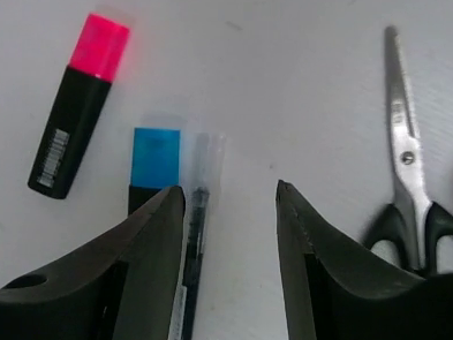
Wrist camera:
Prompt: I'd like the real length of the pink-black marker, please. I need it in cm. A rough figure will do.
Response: Estimated 10 centimeters.

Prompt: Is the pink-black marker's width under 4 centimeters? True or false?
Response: true

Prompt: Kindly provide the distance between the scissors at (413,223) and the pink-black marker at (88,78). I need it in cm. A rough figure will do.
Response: Roughly 19 centimeters in a straight line.

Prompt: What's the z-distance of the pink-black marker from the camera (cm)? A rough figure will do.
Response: Looks like 25 centimeters.

